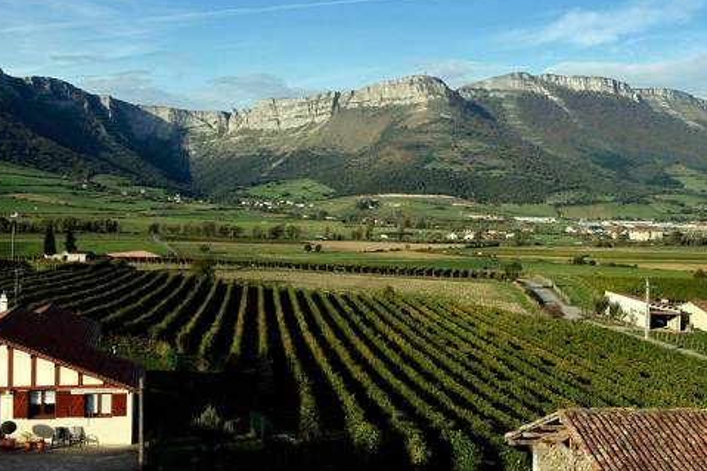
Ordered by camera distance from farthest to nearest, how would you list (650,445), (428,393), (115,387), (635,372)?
(635,372), (428,393), (115,387), (650,445)

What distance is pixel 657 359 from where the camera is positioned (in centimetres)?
5312

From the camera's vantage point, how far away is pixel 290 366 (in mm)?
44825

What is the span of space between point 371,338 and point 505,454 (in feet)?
88.3

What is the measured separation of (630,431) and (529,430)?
2250 millimetres

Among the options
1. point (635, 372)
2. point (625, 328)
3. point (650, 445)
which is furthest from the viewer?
point (625, 328)

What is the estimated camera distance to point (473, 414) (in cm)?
3497

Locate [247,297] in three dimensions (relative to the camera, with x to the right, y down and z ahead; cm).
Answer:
(-877, 512, 7609)

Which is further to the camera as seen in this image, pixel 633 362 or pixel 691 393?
pixel 633 362

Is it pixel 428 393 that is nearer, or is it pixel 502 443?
pixel 502 443

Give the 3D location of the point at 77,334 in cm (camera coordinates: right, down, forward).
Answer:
(-1108, 397, 3700)

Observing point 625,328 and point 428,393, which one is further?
point 625,328

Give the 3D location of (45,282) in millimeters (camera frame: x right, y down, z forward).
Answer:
(-24415, 3746, 72838)

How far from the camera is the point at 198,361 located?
143 ft

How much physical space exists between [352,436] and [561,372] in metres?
18.2

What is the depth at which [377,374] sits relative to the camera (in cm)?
4394

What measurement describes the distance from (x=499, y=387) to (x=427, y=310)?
32002mm

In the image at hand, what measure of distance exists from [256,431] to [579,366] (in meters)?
21.9

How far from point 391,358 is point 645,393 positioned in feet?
42.4

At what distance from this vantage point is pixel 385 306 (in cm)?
7572

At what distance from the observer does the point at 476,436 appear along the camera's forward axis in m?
31.8

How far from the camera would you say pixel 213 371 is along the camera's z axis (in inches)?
1681

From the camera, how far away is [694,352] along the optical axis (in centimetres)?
6266
